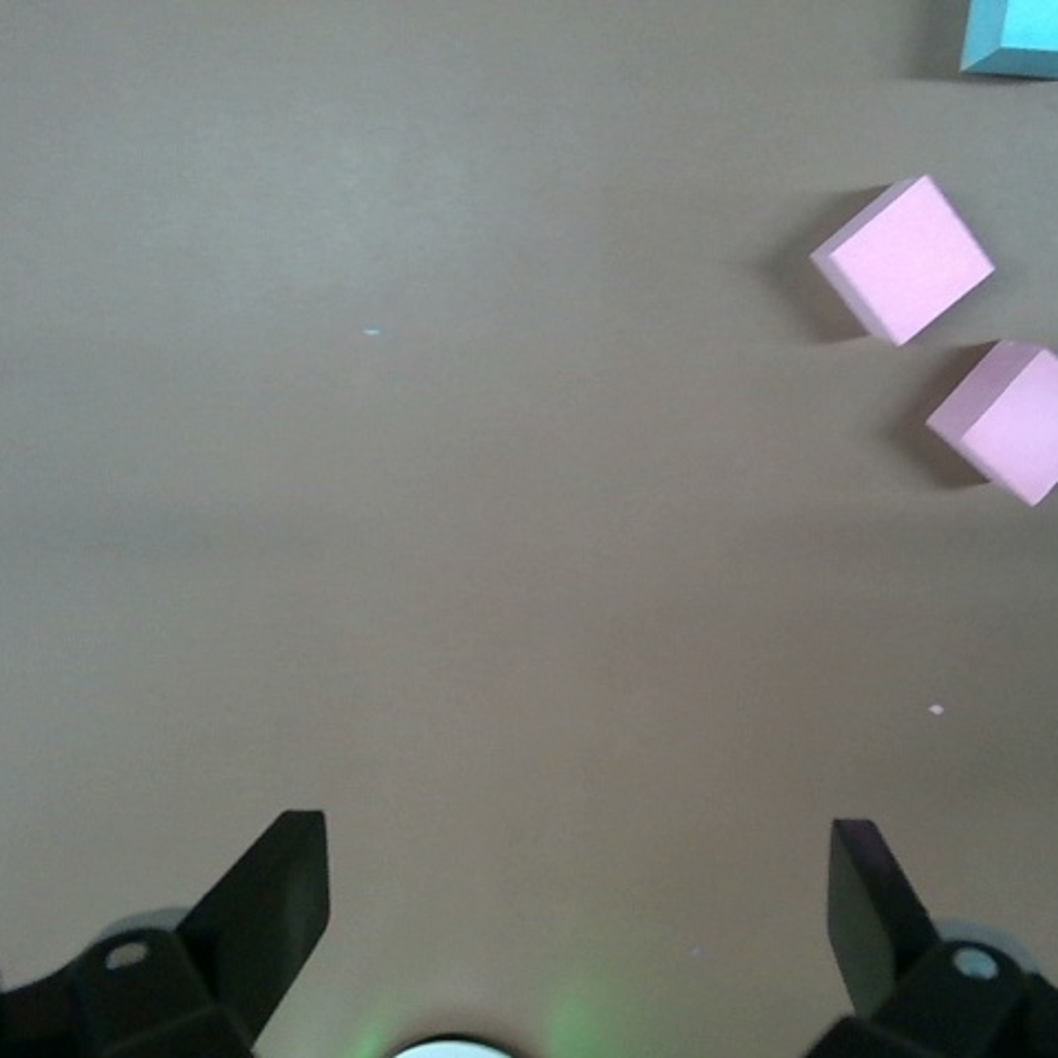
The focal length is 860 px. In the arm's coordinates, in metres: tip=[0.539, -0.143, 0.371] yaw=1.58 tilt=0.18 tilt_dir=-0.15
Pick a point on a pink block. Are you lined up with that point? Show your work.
Pink block: pixel (907, 258)
Where the gripper would land: (632, 474)
Offset right in the picture ≈ 0.143 m
Offset up in the picture ≈ 0.122 m
Picture right, in the arm's axes = (cos(yaw), sin(yaw)) = (cos(1.58), sin(1.58)) = (-0.009, 1.000)
Picture up, in the arm's axes = (-sin(yaw), cos(yaw)) = (-1.000, -0.009)
Move = offset right × picture right + offset up × picture up = 0.143 × (-0.009, 1.000) + 0.122 × (-1.000, -0.009) = (-0.123, 0.142) m
Target = tip + move = (0.539, -0.143) + (-0.123, 0.142) = (0.416, -0.001) m
Length of the move = √((-0.123)² + 0.142²) = 0.188 m
Lined up (within 0.02 m)? 0.188 ≥ 0.02, so no
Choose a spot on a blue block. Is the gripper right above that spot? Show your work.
Blue block: pixel (1019, 38)
Where the gripper would land: (632, 474)
Offset right in the picture ≈ 0.191 m
Offset up in the picture ≈ 0.221 m
Picture right, in the arm's axes = (cos(yaw), sin(yaw)) = (cos(1.58), sin(1.58)) = (-0.009, 1.000)
Picture up, in the arm's axes = (-sin(yaw), cos(yaw)) = (-1.000, -0.009)
Move = offset right × picture right + offset up × picture up = 0.191 × (-0.009, 1.000) + 0.221 × (-1.000, -0.009) = (-0.223, 0.189) m
Target = tip + move = (0.539, -0.143) + (-0.223, 0.189) = (0.316, 0.046) m
Length of the move = √((-0.223)² + 0.189²) = 0.292 m
Lined up (within 0.02 m)? 0.292 ≥ 0.02, so no
